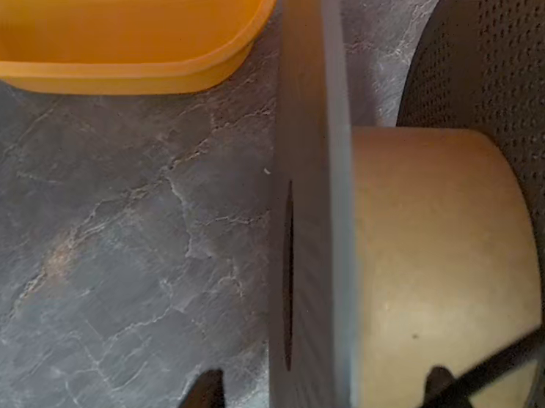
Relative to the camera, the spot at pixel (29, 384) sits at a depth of 25.7 cm.
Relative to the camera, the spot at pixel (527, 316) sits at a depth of 12.5 cm.
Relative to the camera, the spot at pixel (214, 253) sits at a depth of 26.5 cm.
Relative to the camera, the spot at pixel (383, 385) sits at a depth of 13.0 cm.
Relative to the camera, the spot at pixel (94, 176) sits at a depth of 26.6 cm.
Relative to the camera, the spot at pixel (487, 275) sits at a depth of 12.5 cm.
